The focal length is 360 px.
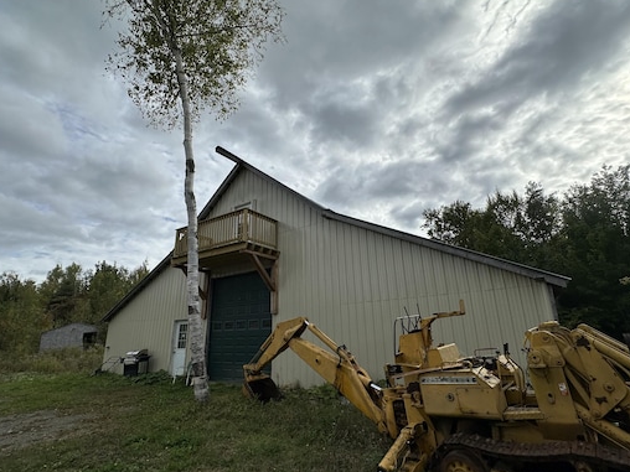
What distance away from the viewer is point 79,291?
148ft

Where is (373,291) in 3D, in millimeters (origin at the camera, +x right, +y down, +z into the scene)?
(1603, 1536, 9661)

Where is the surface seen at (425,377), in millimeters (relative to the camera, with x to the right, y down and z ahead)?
(1291, 1652, 4108)

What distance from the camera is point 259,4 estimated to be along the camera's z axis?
42.1ft

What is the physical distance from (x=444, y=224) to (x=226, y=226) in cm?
2301

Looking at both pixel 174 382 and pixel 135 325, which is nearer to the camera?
pixel 174 382

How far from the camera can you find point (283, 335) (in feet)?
21.2

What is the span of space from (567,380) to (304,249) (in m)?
8.63

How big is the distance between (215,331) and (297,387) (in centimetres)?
422

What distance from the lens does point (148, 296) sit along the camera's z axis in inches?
603

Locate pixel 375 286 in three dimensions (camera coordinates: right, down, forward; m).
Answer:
(1.64, 1.40, 9.67)

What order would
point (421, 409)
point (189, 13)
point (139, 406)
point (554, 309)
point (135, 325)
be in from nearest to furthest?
point (421, 409) < point (554, 309) < point (139, 406) < point (189, 13) < point (135, 325)

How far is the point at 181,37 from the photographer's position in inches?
482

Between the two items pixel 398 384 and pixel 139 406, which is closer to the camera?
pixel 398 384

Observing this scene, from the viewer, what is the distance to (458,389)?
384cm

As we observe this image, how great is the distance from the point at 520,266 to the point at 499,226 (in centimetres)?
2015

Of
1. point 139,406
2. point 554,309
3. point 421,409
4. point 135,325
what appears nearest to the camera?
point 421,409

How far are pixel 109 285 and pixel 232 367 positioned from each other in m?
34.4

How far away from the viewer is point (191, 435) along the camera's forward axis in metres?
6.21

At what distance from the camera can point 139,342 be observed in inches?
593

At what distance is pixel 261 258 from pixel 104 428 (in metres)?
6.25

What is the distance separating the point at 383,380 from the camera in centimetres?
861
